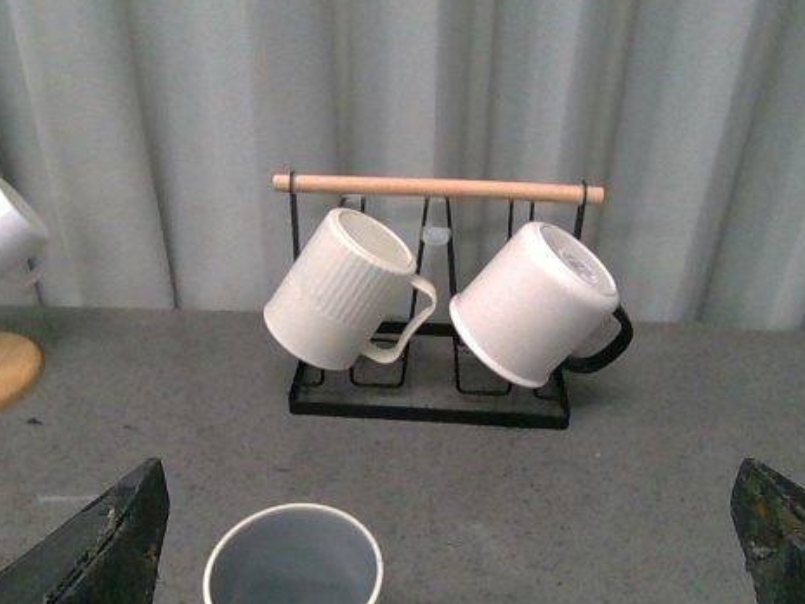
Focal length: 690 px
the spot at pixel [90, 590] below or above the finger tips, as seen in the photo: Below.
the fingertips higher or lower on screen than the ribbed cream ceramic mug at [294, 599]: Higher.
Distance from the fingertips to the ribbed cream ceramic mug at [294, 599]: 0.315 m.
